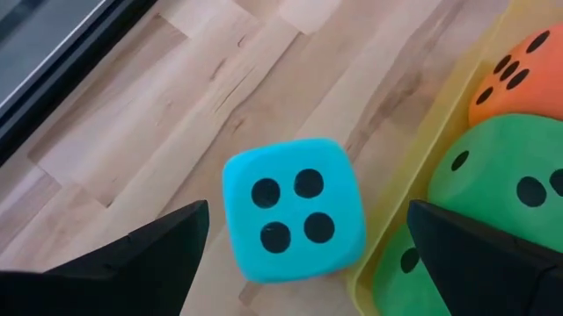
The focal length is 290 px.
Scanning the image from left to right, would you reach the orange-red die at (521, 89) after or before the gripper?
Answer:
after
A bar sliding in from the left side of the image would reach which one last, the teal die at (296, 222) or the green die at (497, 178)?
Answer:
the green die
Between the claim that the orange-red die at (521, 89) is further left than the teal die at (296, 222) and the claim that the teal die at (296, 222) is further left than the orange-red die at (521, 89), which is mistaken, the second claim or the first claim?
Answer:
the first claim
Reading the image from its top edge downward, does the teal die at (296, 222) come before the orange-red die at (521, 89)?
Answer:
no
Taking max over x of the image's centre point and the green die at (497, 178), which would be picked, the object or the centre?
Answer:
the object
